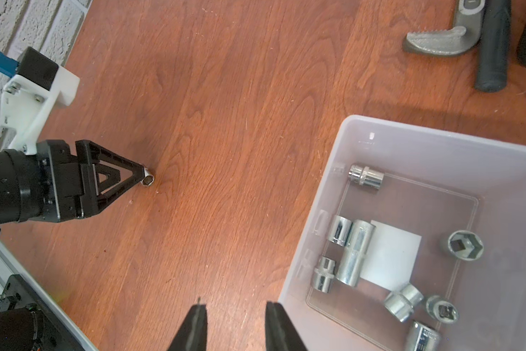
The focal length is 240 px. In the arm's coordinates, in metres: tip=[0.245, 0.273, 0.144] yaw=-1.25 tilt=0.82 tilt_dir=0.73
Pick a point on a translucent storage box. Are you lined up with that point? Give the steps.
Translucent storage box: at (399, 200)
Where the gripper would land if it went straight down: (280, 295)
Gap right in the image ≈ 0.086 m
Gap up in the image ≈ 0.064 m
Image right, in the arm's axes = (cos(yaw), sin(yaw)) = (cos(-1.25), sin(-1.25)) = (0.315, -0.949)
Image up, in the arm's axes = (-sin(yaw), cos(yaw)) = (0.949, 0.315)
Move = gap right · image right + gap up · image up = 0.086 · (0.315, -0.949) + 0.064 · (0.949, 0.315) = (0.088, -0.061) m
New position = tip + move = (0.245, 0.273) + (0.088, -0.061) = (0.333, 0.212) m
Distance to move = √(0.088² + (-0.061)²) = 0.107 m
Lined up (within 0.02 m)? 0.107 ≥ 0.02, so no
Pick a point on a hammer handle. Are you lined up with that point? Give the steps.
Hammer handle: at (494, 46)
Where the gripper would land if it went straight down: (280, 295)
Gap right in the image ≈ 0.162 m
Gap up in the image ≈ 0.171 m
Image right, in the arm's axes = (cos(yaw), sin(yaw)) = (cos(-1.25), sin(-1.25)) = (0.315, -0.949)
Image up, in the arm's axes = (-sin(yaw), cos(yaw)) = (0.949, 0.315)
Move = gap right · image right + gap up · image up = 0.162 · (0.315, -0.949) + 0.171 · (0.949, 0.315) = (0.213, -0.100) m
New position = tip + move = (0.245, 0.273) + (0.213, -0.100) = (0.458, 0.173) m
Distance to move = √(0.213² + (-0.100)²) = 0.235 m
Lined up (within 0.02 m)? 0.235 ≥ 0.02, so no
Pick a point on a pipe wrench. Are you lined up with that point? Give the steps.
Pipe wrench: at (440, 38)
Where the gripper would land if it went straight down: (280, 295)
Gap right in the image ≈ 0.132 m
Gap up in the image ≈ 0.190 m
Image right, in the arm's axes = (cos(yaw), sin(yaw)) = (cos(-1.25), sin(-1.25)) = (0.315, -0.949)
Image up, in the arm's axes = (-sin(yaw), cos(yaw)) = (0.949, 0.315)
Move = gap right · image right + gap up · image up = 0.132 · (0.315, -0.949) + 0.190 · (0.949, 0.315) = (0.222, -0.065) m
New position = tip + move = (0.245, 0.273) + (0.222, -0.065) = (0.467, 0.208) m
Distance to move = √(0.222² + (-0.065)²) = 0.231 m
Lined up (within 0.02 m)? 0.231 ≥ 0.02, so no
